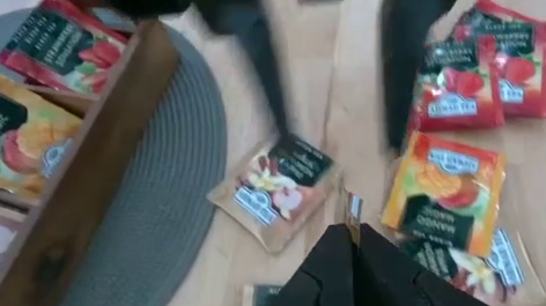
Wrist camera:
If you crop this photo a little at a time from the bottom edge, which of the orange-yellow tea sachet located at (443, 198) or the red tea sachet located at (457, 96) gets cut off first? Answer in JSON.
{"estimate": "the orange-yellow tea sachet"}
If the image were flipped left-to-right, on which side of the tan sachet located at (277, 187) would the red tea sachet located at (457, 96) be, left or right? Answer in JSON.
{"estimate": "left"}
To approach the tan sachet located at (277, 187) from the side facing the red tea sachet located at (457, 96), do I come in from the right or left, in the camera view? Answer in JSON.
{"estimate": "right"}
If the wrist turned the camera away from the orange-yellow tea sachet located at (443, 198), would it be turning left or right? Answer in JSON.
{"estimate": "left"}
